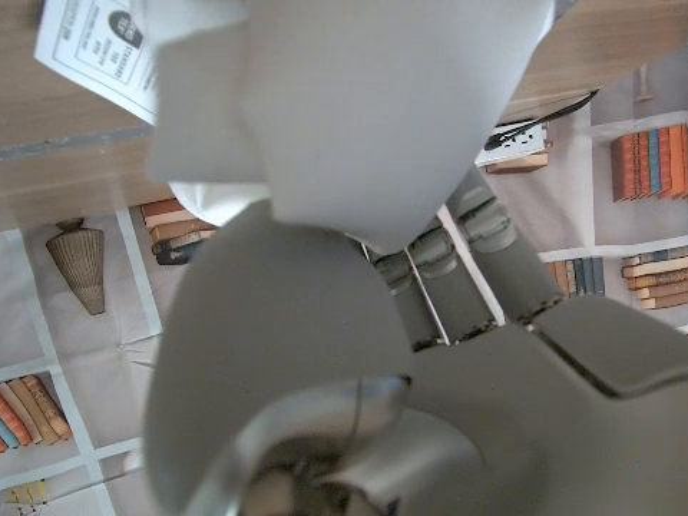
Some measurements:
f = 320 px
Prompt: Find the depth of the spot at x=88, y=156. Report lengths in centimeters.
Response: 28.7 cm

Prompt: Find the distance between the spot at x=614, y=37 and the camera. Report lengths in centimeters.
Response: 24.1 cm

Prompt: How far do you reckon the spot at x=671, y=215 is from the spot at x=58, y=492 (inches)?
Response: 44.3 in

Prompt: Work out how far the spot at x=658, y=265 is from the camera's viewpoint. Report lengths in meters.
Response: 0.523 m

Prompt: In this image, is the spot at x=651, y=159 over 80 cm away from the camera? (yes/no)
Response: no

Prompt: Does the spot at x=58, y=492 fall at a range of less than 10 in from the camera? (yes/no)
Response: no

